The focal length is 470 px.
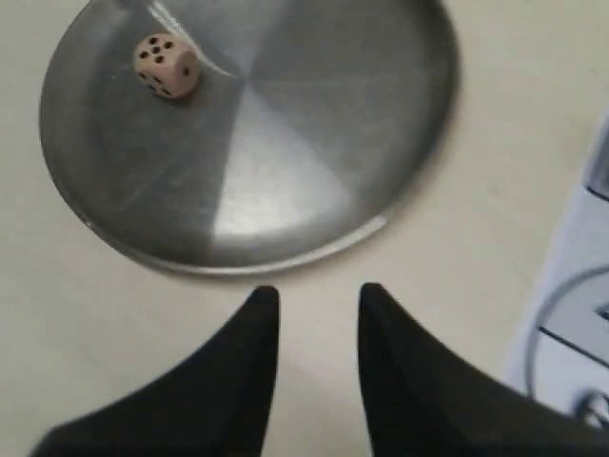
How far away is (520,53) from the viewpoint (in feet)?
0.961

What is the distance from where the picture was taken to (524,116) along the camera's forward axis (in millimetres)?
273

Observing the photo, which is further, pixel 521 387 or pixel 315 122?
pixel 315 122

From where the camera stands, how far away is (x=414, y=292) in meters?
0.237

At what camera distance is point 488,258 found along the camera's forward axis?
24.0cm

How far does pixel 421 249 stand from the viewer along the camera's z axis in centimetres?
24.7

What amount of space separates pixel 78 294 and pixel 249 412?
0.218 meters

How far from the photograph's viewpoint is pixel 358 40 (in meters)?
0.306

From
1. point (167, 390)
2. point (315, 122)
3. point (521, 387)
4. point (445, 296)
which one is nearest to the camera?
point (167, 390)

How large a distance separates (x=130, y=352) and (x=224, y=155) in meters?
0.120

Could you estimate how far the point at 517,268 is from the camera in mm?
236

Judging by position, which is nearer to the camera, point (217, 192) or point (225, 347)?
point (225, 347)

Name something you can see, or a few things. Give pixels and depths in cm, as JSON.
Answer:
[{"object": "die", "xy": [166, 64], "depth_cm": 28.6}]

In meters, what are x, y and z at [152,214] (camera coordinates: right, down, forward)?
(-0.086, 0.003, 0.268)

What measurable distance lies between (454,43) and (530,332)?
170 mm

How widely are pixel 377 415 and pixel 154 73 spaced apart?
25.1cm

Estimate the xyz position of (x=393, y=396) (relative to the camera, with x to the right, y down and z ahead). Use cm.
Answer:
(1.6, 3.3, 8.3)

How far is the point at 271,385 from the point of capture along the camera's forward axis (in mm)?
108
